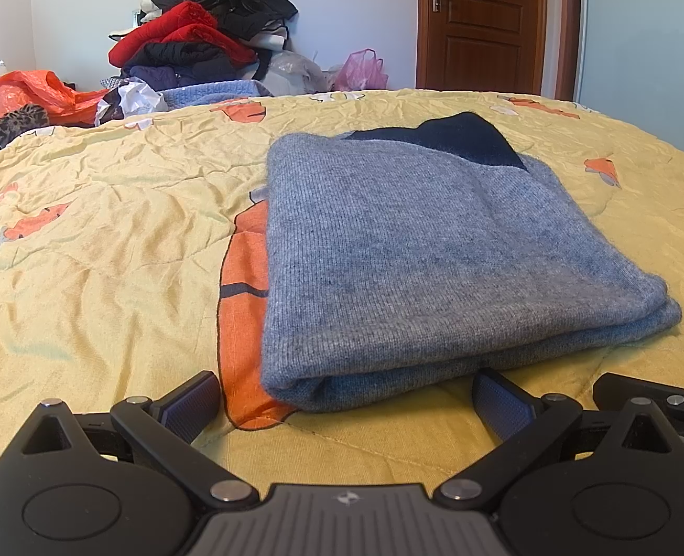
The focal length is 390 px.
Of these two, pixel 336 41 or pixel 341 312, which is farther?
pixel 336 41

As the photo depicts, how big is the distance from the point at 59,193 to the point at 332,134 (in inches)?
12.79

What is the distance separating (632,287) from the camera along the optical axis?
154mm

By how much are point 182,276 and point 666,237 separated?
1.179 feet

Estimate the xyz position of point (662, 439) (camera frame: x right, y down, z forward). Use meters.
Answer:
(0.073, 0.037, 0.061)

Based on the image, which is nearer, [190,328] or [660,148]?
[190,328]

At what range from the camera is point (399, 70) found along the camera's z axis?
2172mm

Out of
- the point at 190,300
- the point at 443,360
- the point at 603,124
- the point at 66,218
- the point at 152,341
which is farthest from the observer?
the point at 603,124

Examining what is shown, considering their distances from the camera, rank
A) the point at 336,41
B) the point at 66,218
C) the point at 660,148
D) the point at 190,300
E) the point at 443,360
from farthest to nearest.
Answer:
the point at 336,41 > the point at 660,148 > the point at 66,218 > the point at 190,300 > the point at 443,360

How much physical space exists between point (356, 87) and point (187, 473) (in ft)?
7.043

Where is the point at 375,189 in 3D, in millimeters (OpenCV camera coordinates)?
(17, -47, 202)

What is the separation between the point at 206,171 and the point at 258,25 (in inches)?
67.77

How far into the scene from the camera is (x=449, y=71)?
214.6cm

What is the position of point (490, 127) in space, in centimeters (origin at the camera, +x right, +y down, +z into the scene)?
(12.0, -12.3, 28.6)

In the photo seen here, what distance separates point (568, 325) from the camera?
0.457ft

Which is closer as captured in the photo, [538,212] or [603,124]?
[538,212]

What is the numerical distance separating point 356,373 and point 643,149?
2.114ft

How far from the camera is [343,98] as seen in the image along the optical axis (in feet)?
2.144

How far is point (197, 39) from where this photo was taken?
138.2cm

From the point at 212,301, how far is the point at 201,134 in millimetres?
371

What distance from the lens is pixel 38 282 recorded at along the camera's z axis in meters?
0.197

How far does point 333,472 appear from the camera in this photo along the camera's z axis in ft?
0.382

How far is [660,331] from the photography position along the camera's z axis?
15.6 centimetres
